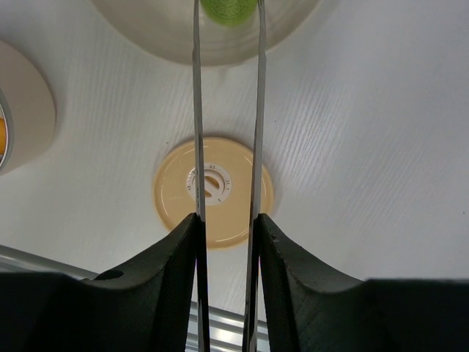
Are the fingertips left or right of the tan lid at pixel x=174, y=198 from this viewpoint?
Answer:
right
Right or left — which way should the gripper go to back away from the cream plate at pixel x=161, y=33?
Answer:
right
Going by the picture alone, is the cream plate at pixel x=161, y=33 up or down from the tan lid at pixel x=174, y=198? One word.
Answer:
up
Advancing 38 cm: do the gripper fingertips pass the cream plate at pixel x=161, y=33?
Answer:
yes
